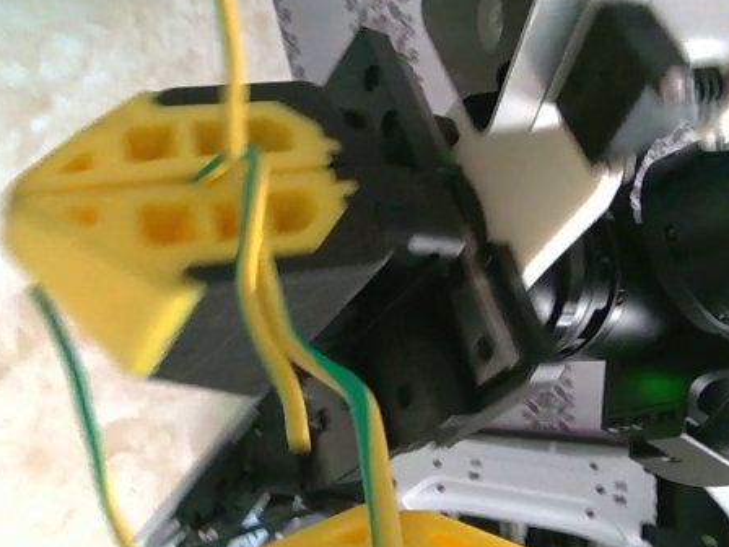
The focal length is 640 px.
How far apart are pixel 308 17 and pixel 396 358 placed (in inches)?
24.33

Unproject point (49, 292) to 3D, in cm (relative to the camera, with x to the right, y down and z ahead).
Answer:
(-6.0, 0.4, 12.5)

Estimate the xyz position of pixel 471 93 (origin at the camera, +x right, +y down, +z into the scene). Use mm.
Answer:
(22, -38, 135)

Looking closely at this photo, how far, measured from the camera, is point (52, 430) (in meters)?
0.396

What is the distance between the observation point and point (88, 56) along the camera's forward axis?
0.427 metres

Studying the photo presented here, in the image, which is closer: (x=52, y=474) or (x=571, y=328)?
(x=571, y=328)

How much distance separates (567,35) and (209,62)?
1.557ft

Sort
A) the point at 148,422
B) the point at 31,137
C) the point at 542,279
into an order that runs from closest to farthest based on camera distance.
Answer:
the point at 542,279
the point at 31,137
the point at 148,422

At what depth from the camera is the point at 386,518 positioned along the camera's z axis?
2.94 inches

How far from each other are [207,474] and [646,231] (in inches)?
17.32

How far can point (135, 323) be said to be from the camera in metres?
0.119

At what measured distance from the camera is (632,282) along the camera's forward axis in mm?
187

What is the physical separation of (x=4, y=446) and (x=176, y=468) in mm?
149

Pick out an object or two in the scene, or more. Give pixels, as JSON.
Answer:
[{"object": "yellow-green cable", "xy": [366, 430]}]

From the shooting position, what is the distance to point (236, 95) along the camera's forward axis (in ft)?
0.455

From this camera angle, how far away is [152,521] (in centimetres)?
46.9

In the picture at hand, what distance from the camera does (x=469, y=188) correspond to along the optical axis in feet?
0.483

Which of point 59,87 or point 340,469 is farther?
point 59,87
